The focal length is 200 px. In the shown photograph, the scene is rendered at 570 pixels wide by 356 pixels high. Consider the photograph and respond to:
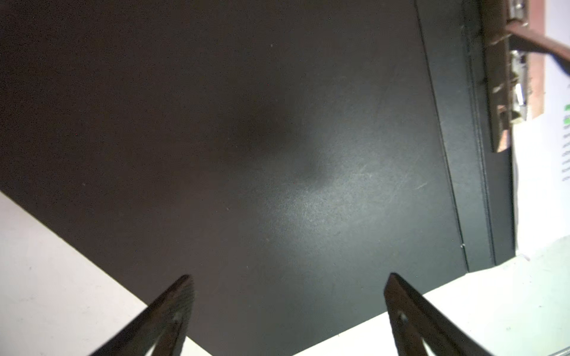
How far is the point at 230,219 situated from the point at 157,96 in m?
0.078

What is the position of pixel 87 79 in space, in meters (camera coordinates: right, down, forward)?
(-0.097, -0.044, 0.097)

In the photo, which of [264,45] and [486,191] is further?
[486,191]

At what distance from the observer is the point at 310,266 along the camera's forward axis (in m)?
0.156

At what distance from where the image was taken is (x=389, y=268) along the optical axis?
165 mm

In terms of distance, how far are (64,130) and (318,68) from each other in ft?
0.449

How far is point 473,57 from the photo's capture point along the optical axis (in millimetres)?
112

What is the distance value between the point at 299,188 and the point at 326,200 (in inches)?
0.82

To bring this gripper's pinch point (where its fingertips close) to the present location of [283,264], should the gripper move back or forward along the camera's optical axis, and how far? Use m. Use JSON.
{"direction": "forward", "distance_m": 0.058}

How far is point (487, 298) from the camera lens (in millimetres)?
195

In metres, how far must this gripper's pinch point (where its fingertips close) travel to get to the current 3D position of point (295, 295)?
0.083

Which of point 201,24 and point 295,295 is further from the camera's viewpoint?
point 295,295

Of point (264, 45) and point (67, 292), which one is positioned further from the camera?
point (67, 292)

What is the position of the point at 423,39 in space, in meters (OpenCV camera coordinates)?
(0.073, -0.068, 0.106)

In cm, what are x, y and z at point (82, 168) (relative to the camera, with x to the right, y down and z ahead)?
(-11.5, -0.3, 11.2)

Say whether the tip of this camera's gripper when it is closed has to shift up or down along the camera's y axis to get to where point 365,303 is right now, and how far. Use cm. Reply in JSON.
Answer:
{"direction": "down", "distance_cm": 5.7}

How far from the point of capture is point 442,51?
0.357 feet

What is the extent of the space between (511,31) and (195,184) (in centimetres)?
18.8

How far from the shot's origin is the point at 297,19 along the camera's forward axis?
97 mm

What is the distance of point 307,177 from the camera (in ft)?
0.421

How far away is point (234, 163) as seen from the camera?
12.0cm

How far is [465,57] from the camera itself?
0.365 ft

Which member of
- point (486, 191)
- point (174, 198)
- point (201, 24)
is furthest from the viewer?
point (486, 191)

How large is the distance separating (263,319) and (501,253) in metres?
0.211

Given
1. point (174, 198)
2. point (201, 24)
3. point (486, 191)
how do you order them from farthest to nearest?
point (486, 191), point (174, 198), point (201, 24)

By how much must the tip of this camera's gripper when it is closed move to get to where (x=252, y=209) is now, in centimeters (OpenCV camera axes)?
(-2.2, -3.0, 3.9)

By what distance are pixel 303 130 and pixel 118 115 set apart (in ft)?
0.325
